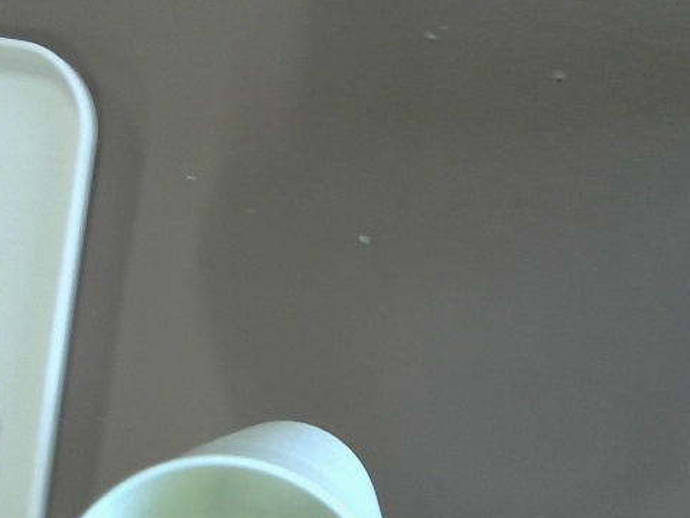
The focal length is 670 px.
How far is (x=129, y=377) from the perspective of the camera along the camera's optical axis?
0.887 feet

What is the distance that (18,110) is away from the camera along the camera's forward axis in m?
0.273

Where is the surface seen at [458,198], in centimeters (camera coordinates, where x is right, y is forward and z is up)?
(4.0, 23.8, 2.2)

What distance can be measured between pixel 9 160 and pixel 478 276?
197 mm

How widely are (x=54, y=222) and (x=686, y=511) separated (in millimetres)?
258

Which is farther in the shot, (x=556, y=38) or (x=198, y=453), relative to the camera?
(x=556, y=38)

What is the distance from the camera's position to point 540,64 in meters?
0.229

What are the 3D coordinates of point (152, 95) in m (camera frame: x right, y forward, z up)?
(-0.076, 0.262, 0.065)

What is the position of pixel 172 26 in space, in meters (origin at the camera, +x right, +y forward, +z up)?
(-0.068, 0.258, 0.091)

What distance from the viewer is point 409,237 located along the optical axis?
24.3 cm

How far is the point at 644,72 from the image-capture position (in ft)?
0.730

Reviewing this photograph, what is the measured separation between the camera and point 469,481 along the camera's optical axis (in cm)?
24.3

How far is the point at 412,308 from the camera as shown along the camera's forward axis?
24.4cm

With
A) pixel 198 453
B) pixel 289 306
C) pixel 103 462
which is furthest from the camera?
pixel 103 462

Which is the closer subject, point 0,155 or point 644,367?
point 644,367

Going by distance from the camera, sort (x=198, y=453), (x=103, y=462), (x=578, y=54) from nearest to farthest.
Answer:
(x=198, y=453), (x=578, y=54), (x=103, y=462)

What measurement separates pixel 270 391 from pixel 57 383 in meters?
0.093

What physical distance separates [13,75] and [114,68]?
0.046 m

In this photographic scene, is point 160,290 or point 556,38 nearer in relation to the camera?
point 556,38

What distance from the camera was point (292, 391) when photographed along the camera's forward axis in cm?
25.5

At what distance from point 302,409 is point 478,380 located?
67 mm

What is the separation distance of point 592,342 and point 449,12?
12.6cm

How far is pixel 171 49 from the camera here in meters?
0.259
